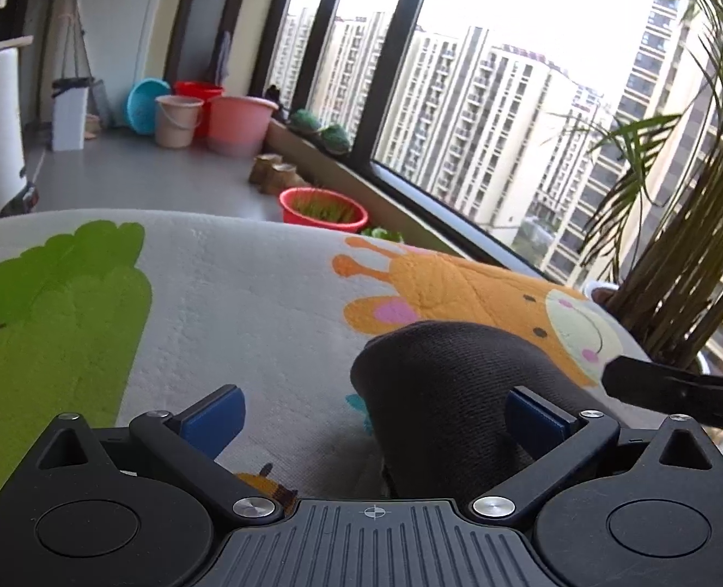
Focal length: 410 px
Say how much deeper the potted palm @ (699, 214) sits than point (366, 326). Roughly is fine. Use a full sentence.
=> The depth offset of the potted palm @ (699, 214) relative to point (366, 326) is 0.21 m.
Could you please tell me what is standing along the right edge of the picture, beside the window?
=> A tall leafy potted plant
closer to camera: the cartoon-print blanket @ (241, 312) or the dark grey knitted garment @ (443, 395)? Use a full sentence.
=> Comparing the cartoon-print blanket @ (241, 312) and the dark grey knitted garment @ (443, 395), the smaller distance from the camera belongs to the dark grey knitted garment.
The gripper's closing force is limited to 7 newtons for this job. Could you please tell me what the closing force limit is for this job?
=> The closing force limit is 7 newtons.
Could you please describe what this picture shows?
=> A gripper is held over a dark grey piece of fabric on a surface covered with a cartoon animal print, with buckets, plants and tall buildings outside the windows in the background.
